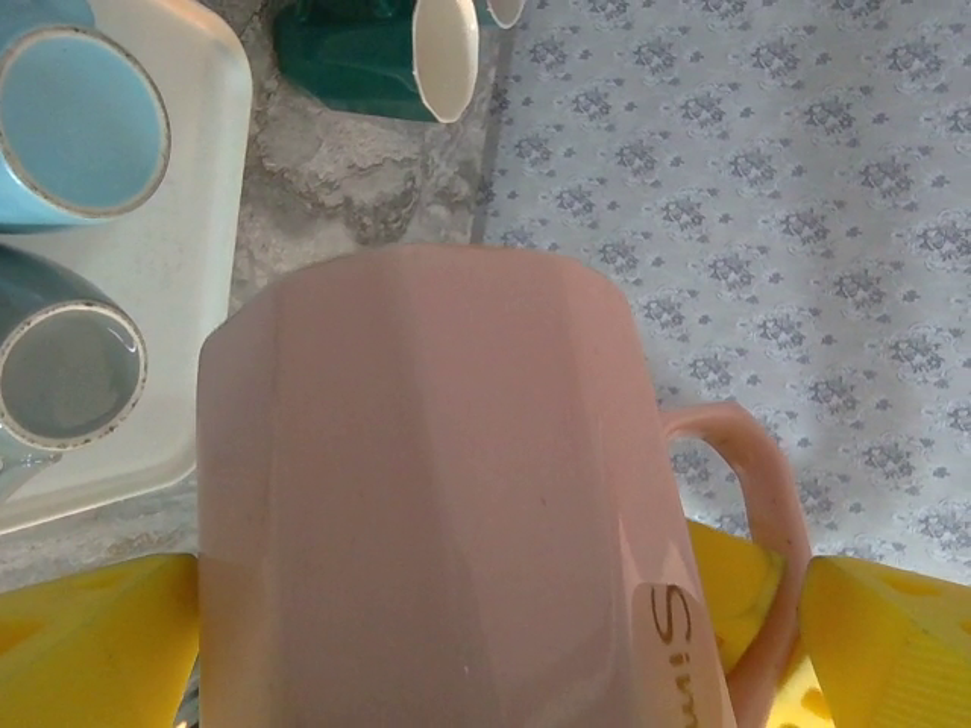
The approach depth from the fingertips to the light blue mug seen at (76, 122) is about 12.8 centimetres.
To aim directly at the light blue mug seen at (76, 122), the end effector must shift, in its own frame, up.
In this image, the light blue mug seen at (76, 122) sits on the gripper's left.
